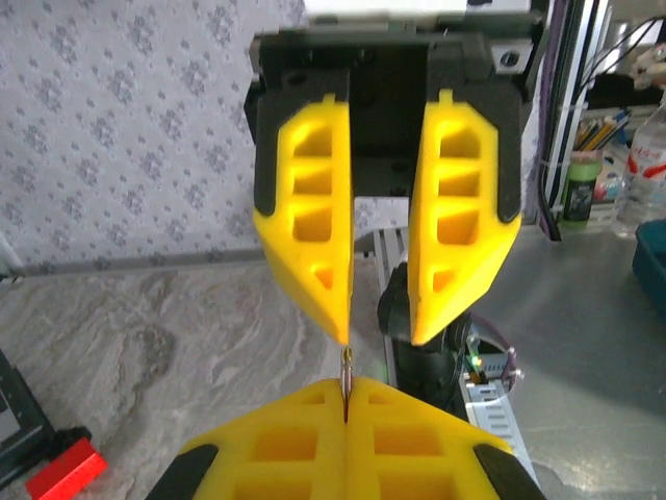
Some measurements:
Q1. depth of pixel column 90, row 21
A1. 0.566 m

Q2. How far away does pixel column 142, row 426 sit from the point where this was shot?
A2. 0.466 m

Q3. I want the one farther from the camera, pixel column 591, row 389 or pixel column 338, row 249.
A3. pixel column 591, row 389

